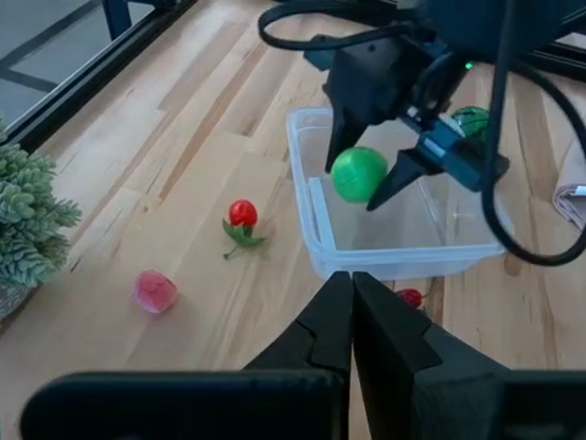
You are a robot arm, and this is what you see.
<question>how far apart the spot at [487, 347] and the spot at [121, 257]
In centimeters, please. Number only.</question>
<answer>30.6</answer>
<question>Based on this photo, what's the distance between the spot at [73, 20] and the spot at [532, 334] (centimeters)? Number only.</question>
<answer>279.3</answer>
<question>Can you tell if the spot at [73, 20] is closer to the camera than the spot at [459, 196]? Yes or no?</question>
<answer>no</answer>
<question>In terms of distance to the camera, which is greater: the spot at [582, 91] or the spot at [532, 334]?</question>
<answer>spot at [582, 91]</answer>
